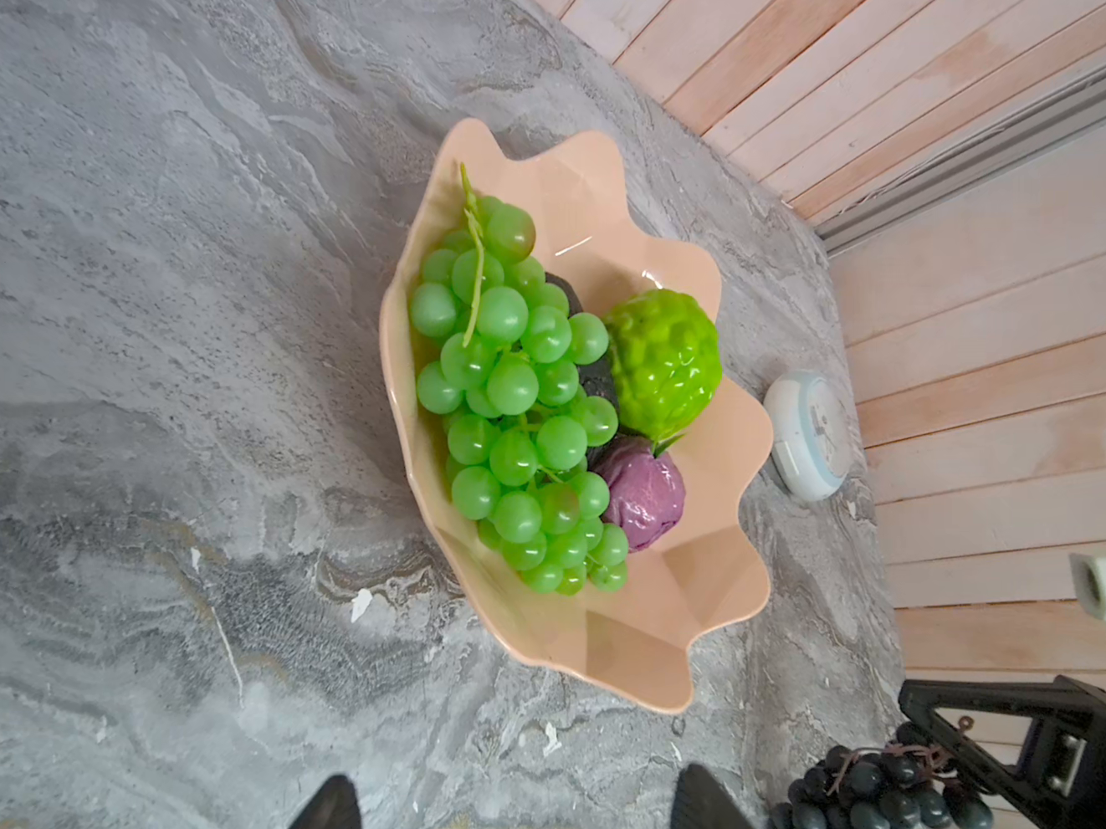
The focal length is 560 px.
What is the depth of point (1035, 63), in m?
0.509
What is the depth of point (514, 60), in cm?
35.1
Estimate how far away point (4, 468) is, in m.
0.163
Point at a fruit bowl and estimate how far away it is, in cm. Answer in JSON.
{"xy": [617, 639], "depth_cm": 25.4}
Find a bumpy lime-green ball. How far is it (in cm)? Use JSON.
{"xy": [662, 332], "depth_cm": 25.7}
